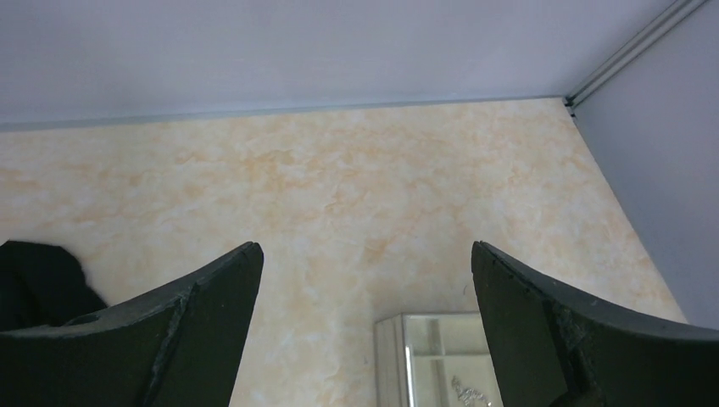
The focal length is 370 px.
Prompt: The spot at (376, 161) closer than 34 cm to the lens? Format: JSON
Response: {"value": false}

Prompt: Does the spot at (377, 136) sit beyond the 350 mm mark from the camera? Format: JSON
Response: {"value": true}

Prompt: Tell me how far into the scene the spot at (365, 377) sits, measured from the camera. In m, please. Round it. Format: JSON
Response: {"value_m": 0.46}

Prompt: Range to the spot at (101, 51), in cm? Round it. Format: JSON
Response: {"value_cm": 41}

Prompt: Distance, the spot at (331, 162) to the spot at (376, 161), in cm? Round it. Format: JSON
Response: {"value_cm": 8}

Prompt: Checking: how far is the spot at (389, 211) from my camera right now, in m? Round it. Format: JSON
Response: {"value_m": 0.57}

